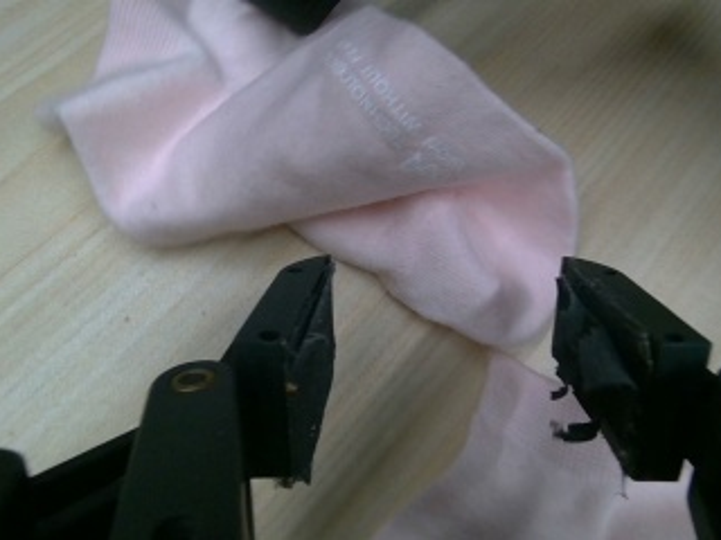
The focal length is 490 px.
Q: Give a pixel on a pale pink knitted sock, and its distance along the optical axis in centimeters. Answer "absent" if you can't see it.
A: 377,158, 10 cm
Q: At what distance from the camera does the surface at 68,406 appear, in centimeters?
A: 12 cm.
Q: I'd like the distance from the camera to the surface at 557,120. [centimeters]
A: 15 cm.
